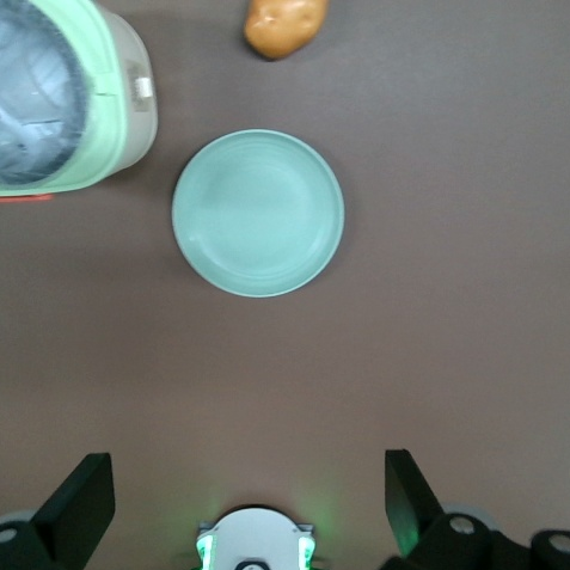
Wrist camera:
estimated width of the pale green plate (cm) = 19.9
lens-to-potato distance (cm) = 43.9
